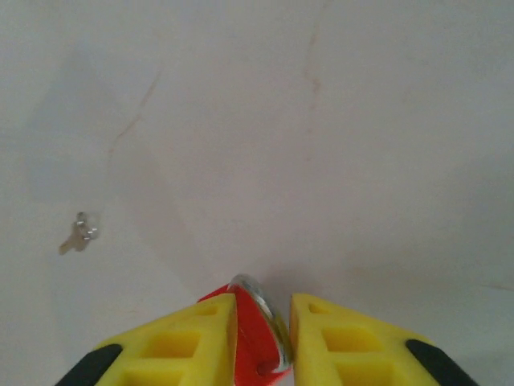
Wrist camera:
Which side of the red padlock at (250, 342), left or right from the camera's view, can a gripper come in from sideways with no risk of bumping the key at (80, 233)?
right
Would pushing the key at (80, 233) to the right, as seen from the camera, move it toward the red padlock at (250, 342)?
yes
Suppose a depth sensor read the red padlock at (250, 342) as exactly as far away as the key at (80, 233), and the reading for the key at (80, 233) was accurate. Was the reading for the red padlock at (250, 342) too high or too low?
too high
